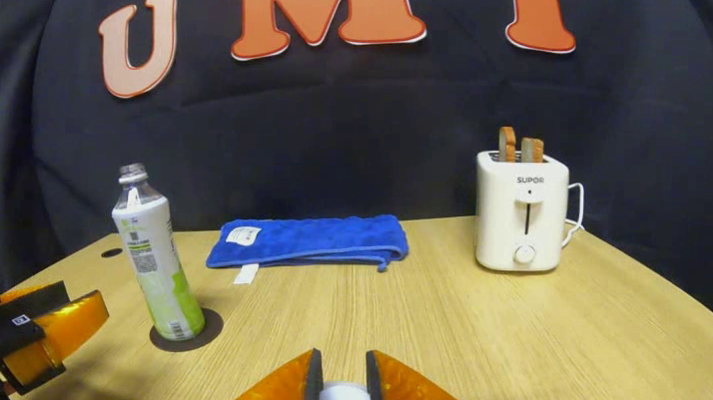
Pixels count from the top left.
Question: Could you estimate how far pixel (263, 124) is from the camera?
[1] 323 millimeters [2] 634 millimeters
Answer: [2] 634 millimeters

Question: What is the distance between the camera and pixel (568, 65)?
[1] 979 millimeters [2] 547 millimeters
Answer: [2] 547 millimeters

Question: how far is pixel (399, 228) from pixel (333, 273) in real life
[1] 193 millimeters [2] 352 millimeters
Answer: [1] 193 millimeters

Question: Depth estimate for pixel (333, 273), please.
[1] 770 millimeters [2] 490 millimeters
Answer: [2] 490 millimeters

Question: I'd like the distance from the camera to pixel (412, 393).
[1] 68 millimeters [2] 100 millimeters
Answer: [2] 100 millimeters

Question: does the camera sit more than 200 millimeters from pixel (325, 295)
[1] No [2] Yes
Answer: [2] Yes

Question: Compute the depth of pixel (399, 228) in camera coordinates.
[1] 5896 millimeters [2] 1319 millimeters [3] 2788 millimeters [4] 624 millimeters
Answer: [4] 624 millimeters

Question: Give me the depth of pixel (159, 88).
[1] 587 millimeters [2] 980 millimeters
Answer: [1] 587 millimeters

